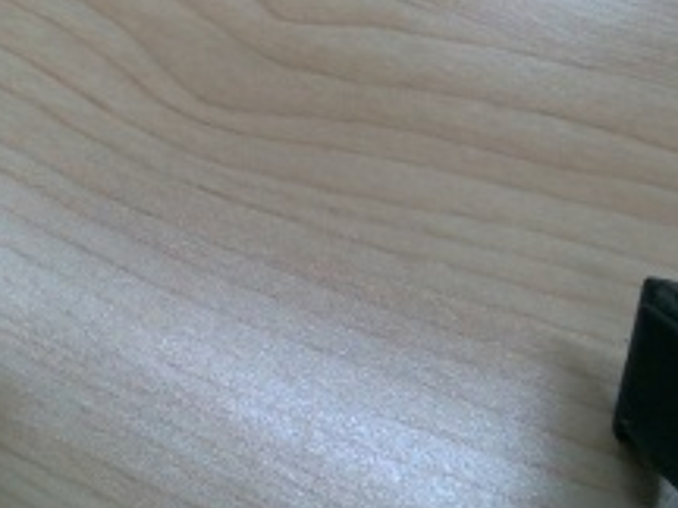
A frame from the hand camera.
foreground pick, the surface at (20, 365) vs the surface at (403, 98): surface at (20, 365)
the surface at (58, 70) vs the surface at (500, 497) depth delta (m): 0.022
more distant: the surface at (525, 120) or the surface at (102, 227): surface at (525, 120)
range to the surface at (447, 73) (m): 0.132
